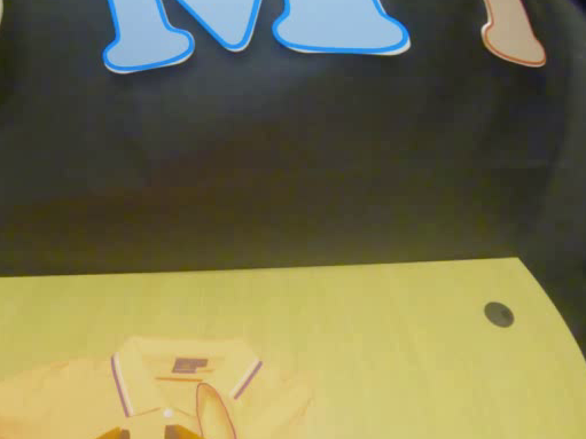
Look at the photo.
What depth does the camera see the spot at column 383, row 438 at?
34.0 centimeters.
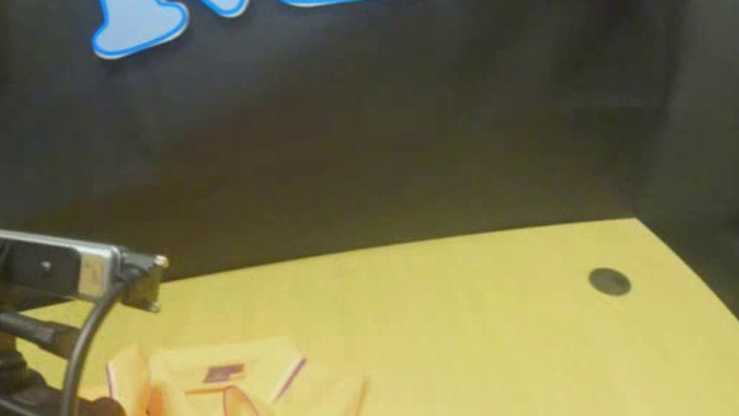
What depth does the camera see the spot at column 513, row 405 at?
34.0 centimeters.
